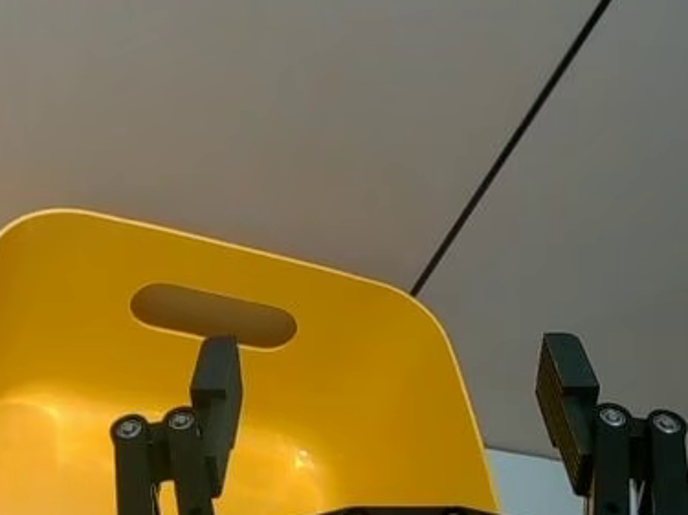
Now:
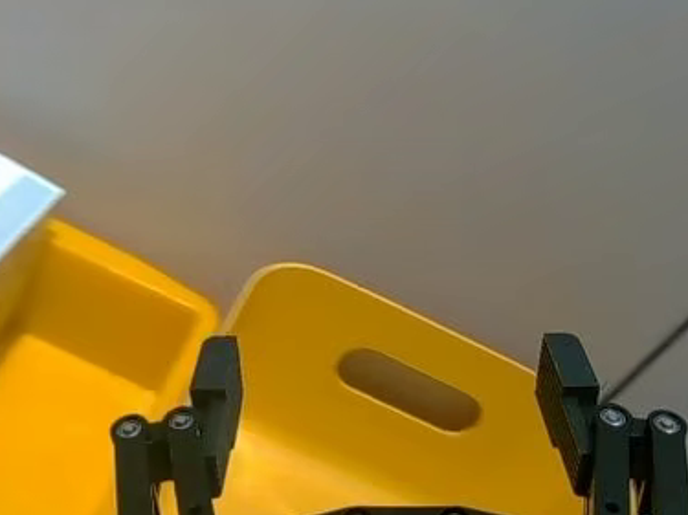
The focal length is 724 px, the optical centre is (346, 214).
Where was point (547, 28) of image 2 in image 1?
out of view
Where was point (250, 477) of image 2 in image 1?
[66, 441]
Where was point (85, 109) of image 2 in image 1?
out of view
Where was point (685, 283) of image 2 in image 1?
[465, 156]
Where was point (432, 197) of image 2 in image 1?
[183, 110]
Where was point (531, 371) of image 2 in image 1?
[334, 273]
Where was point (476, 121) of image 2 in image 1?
[208, 18]
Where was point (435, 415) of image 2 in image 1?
[245, 334]
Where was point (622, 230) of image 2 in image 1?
[392, 112]
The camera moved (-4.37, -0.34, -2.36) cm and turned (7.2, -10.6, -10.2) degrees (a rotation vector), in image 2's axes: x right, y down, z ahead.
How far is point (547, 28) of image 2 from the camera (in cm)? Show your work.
Match in image 1: out of view, so can't triangulate
Depth ≈ 27.3 cm
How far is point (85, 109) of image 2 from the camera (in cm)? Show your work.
Match in image 1: out of view, so can't triangulate
Depth ≈ 32.4 cm
